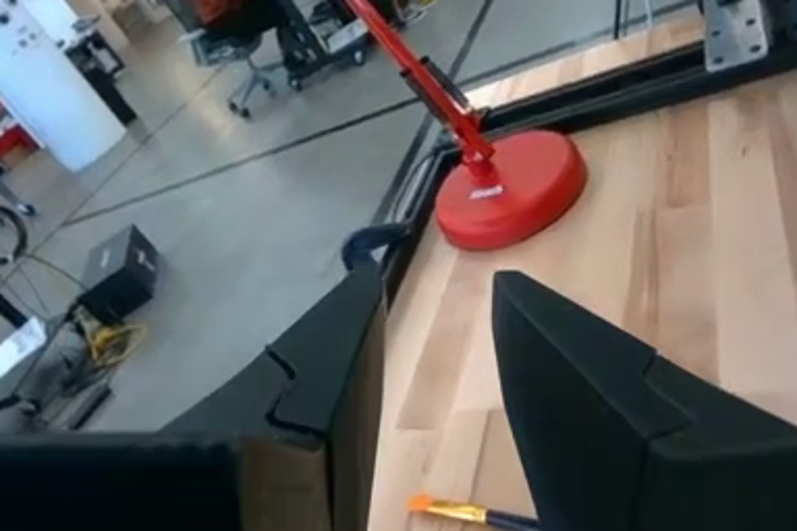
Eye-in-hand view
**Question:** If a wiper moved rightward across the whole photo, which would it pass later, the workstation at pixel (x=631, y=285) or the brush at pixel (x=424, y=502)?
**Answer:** the workstation

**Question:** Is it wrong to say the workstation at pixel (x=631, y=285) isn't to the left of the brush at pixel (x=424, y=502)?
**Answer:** no

